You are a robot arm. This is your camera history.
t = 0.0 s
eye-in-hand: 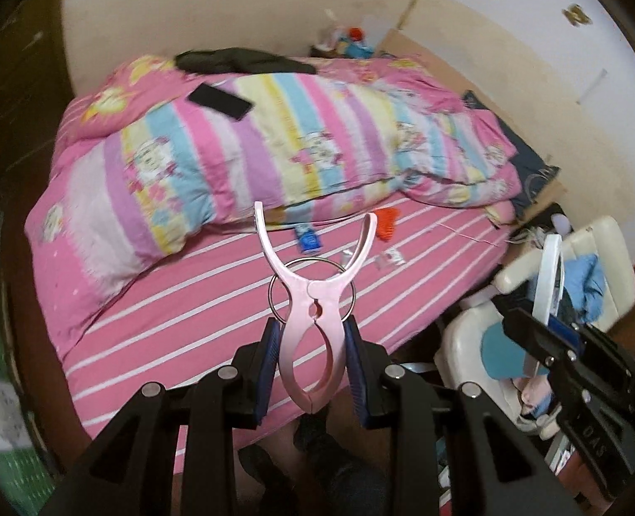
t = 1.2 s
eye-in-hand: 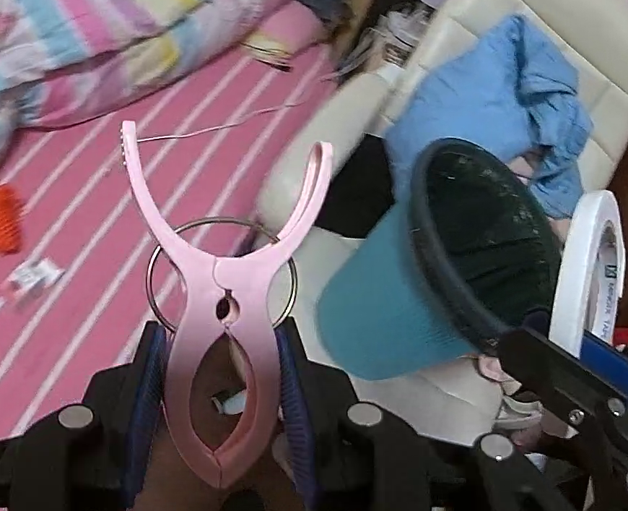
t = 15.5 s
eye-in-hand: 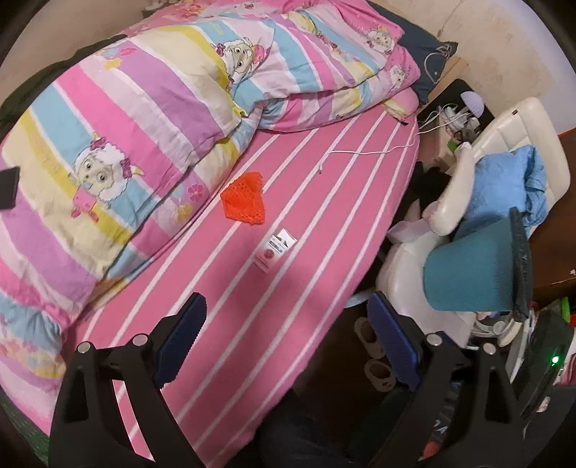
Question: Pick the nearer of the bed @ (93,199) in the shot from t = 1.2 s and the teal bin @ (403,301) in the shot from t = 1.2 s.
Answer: The teal bin

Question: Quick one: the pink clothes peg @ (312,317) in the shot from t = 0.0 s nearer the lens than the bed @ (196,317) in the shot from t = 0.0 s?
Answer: Yep

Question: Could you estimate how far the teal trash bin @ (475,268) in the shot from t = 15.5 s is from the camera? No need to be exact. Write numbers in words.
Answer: Thirty-seven centimetres

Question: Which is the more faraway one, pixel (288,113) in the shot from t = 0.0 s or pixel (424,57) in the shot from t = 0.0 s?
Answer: Pixel (424,57) in the shot from t = 0.0 s

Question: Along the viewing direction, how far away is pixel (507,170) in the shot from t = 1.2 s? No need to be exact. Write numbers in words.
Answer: Fifty-eight centimetres

